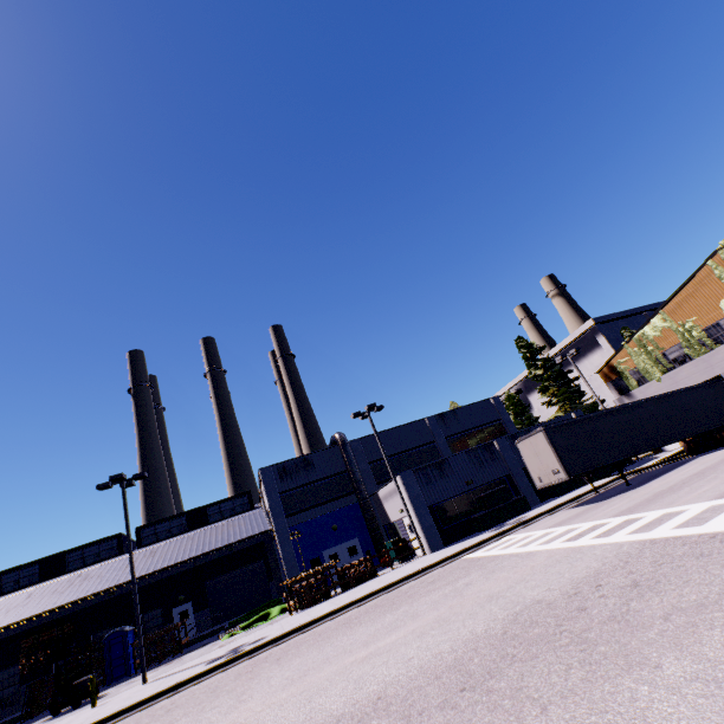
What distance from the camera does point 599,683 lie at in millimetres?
4706

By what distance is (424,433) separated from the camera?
35923 mm

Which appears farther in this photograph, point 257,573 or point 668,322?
point 257,573

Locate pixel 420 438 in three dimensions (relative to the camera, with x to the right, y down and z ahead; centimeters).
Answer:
(547, 730, 3560)

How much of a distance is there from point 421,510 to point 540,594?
623 inches

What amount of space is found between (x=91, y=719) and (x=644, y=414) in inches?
1176

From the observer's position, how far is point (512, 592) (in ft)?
32.2

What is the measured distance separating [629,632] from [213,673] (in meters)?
15.5

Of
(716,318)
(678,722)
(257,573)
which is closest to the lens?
(678,722)

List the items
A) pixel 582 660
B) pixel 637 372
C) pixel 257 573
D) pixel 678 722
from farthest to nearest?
pixel 257 573 → pixel 637 372 → pixel 582 660 → pixel 678 722

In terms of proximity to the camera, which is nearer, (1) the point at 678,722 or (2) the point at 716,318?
(1) the point at 678,722

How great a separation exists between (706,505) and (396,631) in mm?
9245

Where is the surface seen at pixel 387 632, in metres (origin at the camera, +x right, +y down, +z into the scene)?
(0.72, 7.79, 10.77)

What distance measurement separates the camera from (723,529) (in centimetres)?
826

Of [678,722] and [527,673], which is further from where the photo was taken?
[527,673]

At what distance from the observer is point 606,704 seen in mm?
4278

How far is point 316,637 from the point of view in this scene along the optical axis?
1395 cm

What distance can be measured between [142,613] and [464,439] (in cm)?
3127

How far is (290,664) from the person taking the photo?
11.6m

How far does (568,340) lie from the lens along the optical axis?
52.0m

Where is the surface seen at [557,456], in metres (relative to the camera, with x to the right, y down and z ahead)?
(10.09, 4.93, 19.67)

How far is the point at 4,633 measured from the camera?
91.2 ft

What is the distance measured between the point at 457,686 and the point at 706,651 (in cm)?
347
